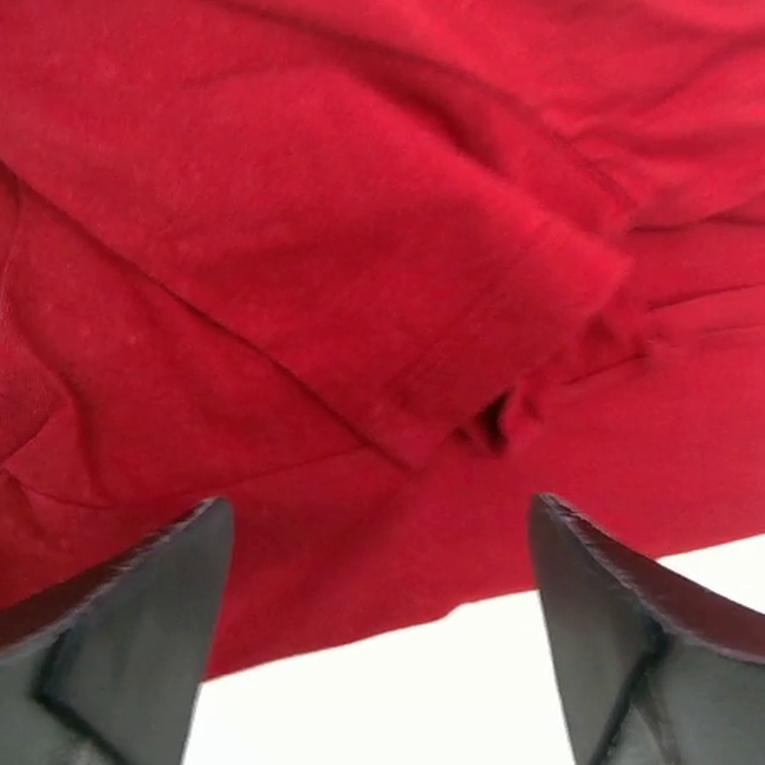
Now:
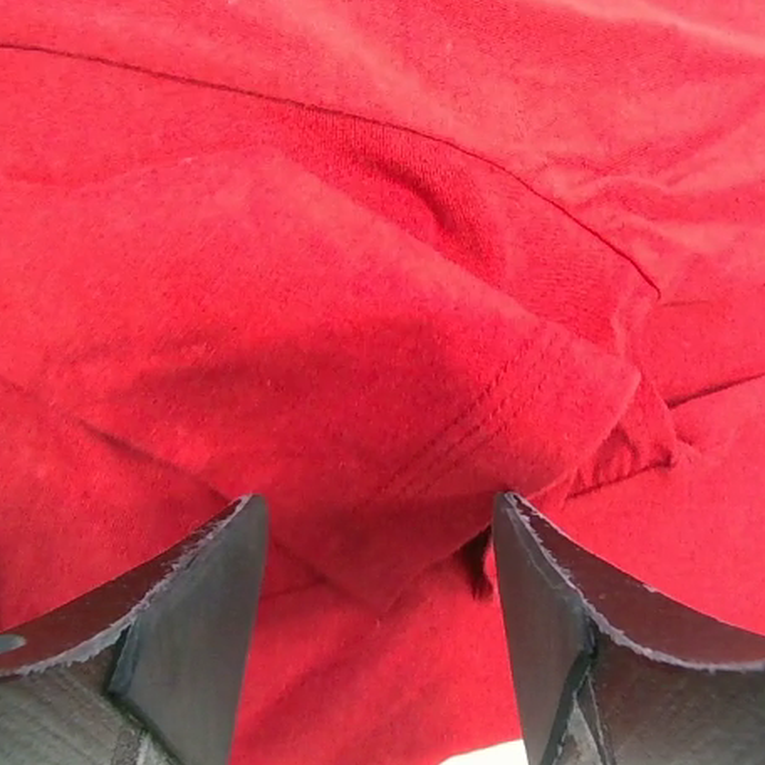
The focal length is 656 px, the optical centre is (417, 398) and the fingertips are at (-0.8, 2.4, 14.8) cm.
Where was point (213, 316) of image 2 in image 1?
[292, 200]
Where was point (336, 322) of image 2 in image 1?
[392, 207]
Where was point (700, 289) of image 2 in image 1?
[666, 216]
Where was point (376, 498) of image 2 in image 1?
[413, 366]
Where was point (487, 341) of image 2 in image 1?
[512, 224]
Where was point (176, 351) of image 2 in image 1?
[259, 231]
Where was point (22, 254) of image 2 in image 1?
[138, 141]
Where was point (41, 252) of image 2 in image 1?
[156, 139]
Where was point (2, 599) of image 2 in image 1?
[101, 447]
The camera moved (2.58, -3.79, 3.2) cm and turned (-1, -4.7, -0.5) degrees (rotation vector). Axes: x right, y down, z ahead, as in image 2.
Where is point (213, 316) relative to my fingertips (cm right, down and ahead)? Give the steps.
Same point in image 1: (292, 200)
Lens distortion: small
Corrected for the turn = (292, 200) rotated by (1, 4.7, 0.5) degrees = (348, 189)
Disparity in x = 348 - 213 = 135 px
Pixels from centre = 348 - 417 = -69 px
Depth = (focal length × move right - pixels from centre × move ahead) / disparity = (656 × 2.58 - (-69) × 3.2) / 135 = (1692.48 - (-220.8)) / 135 = 1913.28 / 135 = 14.2 cm
Right of the camera = (x - centre x) × depth / focal length = (213 - 417) × 14.2 / 656 = -4.4 cm
Down from the camera = (y - centre y) × depth / focal length = (316 - 398) × 14.2 / 656 = -1.8 cm
From the fingertips = (right, down, depth) - fingertips = (-4.4, -1.8, 14.2) - (-0.8, 2.4, 14.8) = (-3.6, -4.2, -0.6) cm
Between the fingers? no
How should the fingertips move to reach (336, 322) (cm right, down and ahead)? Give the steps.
Same point in image 1: (392, 207)
Lens distortion: small
Corrected for the turn = (392, 207) rotated by (1, 4.7, 0.5) degrees = (448, 194)
Disparity in y = 194 - 322 = -128 px
Pixels from centre = 194 - 398 = -204 px
Depth = (focal length × move down - pixels from centre × move ahead) / disparity = (656 × (-3.79) - (-204) × 3.2) / (-128) = (-2486.24 - (-652.8)) / (-128) = -1833.44 / (-128) = 14.3 cm
Right of the camera = (x - centre x) × depth / focal length = (336 - 417) × 14.3 / 656 = -1.8 cm
Down from the camera = (y - centre y) × depth / focal length = (322 - 398) × 14.3 / 656 = -1.7 cm
From the fingertips = (right, down, depth) - fingertips = (-1.8, -1.7, 14.3) - (-0.8, 2.4, 14.8) = (-1.0, -4.1, -0.5) cm
Between the fingers? no
